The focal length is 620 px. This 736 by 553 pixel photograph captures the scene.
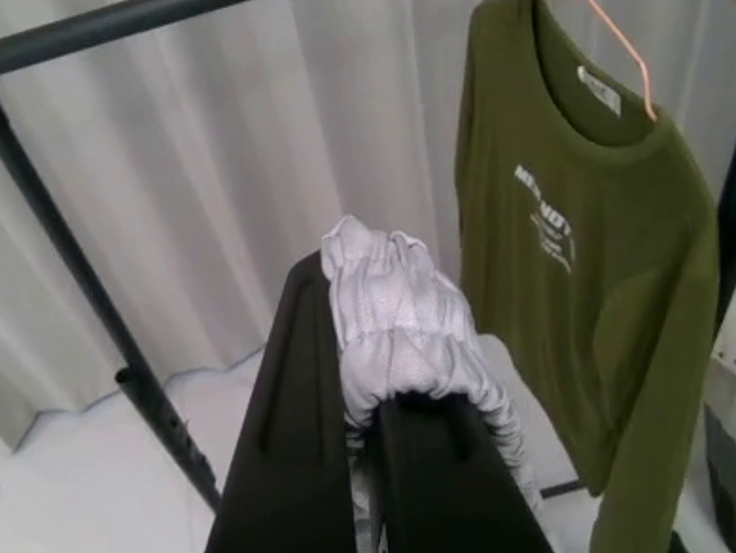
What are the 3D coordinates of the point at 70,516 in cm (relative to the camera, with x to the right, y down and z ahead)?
(-70.2, 56.9, 135.1)

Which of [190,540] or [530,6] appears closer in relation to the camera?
[530,6]

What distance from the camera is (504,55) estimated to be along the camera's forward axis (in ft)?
2.068

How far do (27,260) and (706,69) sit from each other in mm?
1481

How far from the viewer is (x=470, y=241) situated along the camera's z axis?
2.879 feet

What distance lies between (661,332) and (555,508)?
0.803m

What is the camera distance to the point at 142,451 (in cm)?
145.3

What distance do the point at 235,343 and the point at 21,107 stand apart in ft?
2.550

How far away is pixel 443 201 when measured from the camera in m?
1.427

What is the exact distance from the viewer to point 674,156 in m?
0.473

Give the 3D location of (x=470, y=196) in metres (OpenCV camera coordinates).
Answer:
(0.132, -0.106, 0.841)

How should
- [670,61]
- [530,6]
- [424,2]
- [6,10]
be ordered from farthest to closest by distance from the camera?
[670,61]
[424,2]
[6,10]
[530,6]

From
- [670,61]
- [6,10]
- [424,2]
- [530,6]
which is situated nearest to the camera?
[530,6]

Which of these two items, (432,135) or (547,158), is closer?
(547,158)

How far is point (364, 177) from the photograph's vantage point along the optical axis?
4.415 feet

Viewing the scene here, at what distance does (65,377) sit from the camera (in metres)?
1.471

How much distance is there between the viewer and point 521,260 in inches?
30.38

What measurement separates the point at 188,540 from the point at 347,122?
37.49 inches

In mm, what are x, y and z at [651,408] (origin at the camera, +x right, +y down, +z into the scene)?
(254, 120, 587)

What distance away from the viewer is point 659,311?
0.556 metres

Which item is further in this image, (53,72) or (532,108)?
(53,72)

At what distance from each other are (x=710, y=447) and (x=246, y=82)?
1037 mm

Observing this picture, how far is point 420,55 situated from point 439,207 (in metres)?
0.370
